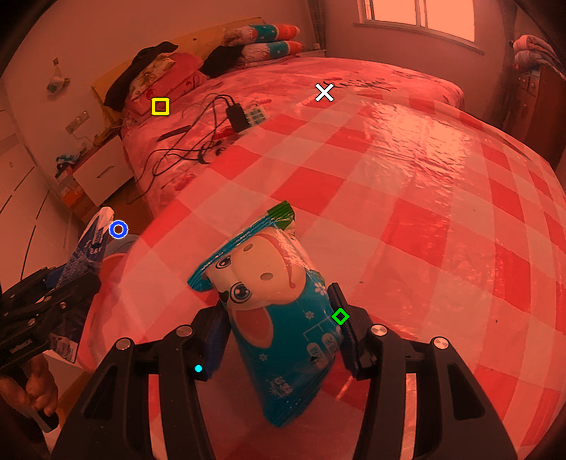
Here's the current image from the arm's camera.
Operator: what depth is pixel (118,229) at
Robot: about 46.0 in
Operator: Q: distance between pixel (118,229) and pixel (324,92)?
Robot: about 57.8 in
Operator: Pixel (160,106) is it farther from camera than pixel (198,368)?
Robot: yes
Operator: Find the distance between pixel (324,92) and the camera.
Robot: about 15.5 in
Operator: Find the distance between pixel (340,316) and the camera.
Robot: about 3.5 in
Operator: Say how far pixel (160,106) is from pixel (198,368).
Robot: about 65.9 in
